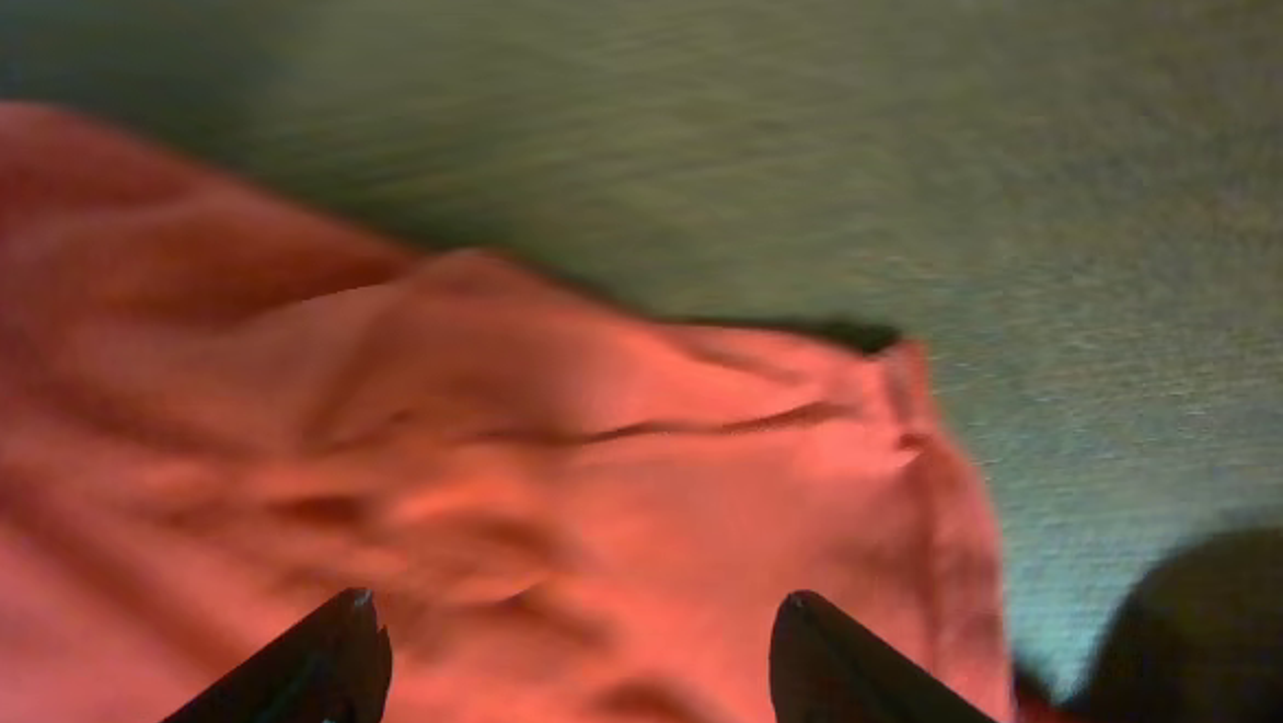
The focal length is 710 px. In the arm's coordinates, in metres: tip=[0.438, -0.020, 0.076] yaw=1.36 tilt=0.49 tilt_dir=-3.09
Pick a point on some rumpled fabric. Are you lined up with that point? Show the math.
Rumpled fabric: pixel (537, 480)
Going straight down, the gripper lands at: (621, 522)
Gap right in the image ≈ -0.021 m
Gap up in the image ≈ 0.010 m
Image right, in the arm's axes = (cos(yaw), sin(yaw)) = (cos(1.36), sin(1.36)) = (0.209, 0.978)
Image up, in the arm's axes = (-sin(yaw), cos(yaw)) = (-0.978, 0.209)
Move = gap right × image right + gap up × image up = -0.021 × (0.209, 0.978) + 0.010 × (-0.978, 0.209) = (-0.014, -0.018) m
Goal = tip + move = (0.438, -0.020) + (-0.014, -0.018) = (0.424, -0.038) m
Length of the move = √((-0.014)² + (-0.018)²) = 0.023 m
Lined up (within 0.02 m)? 0.023 ≥ 0.02, so no
